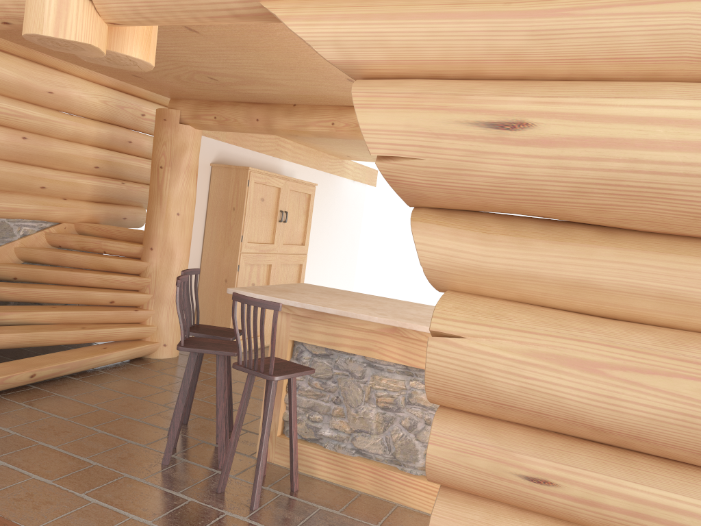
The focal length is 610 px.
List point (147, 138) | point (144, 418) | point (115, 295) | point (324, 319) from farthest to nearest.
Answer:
1. point (147, 138)
2. point (115, 295)
3. point (144, 418)
4. point (324, 319)

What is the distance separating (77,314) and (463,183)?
5.45 meters

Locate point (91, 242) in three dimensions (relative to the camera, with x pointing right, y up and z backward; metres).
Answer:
(-3.07, 0.25, -7.20)

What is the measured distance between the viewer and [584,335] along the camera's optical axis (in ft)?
6.91

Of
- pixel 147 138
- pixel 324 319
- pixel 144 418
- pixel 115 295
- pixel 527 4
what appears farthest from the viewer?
pixel 147 138

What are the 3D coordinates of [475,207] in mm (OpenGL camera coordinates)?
(484, 213, -2351)

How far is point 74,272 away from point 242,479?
376 cm

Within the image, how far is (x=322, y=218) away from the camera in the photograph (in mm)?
10890

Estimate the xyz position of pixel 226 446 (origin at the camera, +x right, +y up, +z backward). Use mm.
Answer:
(-943, -1402, -4631)

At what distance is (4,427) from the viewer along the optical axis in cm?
457

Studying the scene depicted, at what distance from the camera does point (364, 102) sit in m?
2.38

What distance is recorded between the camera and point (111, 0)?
3070 mm

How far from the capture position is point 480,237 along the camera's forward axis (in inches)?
91.6

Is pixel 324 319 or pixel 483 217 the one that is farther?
pixel 324 319

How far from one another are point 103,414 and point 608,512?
4.28m

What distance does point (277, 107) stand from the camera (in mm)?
6485

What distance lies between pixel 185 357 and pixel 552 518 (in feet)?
19.2

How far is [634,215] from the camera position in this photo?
209cm

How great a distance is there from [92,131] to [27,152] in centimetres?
95

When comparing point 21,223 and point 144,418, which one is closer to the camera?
point 144,418

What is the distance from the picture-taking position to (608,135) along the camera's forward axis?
2.00 meters

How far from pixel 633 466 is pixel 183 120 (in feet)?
20.3
